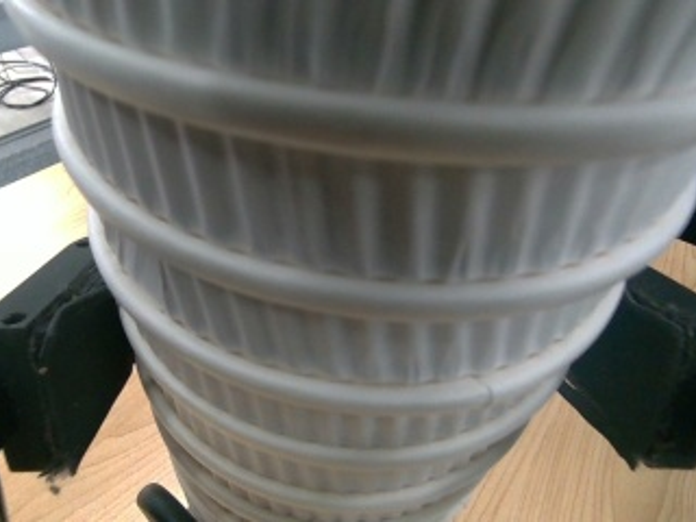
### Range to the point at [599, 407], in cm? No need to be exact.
Around 9 centimetres.

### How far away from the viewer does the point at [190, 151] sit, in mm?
Somewhere near 39 millimetres.

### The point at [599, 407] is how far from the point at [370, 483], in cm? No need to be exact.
Approximately 4 centimetres.

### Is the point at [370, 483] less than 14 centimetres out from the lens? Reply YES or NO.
YES

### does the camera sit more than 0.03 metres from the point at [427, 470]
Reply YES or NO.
YES

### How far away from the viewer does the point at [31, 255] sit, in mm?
332 millimetres or so.

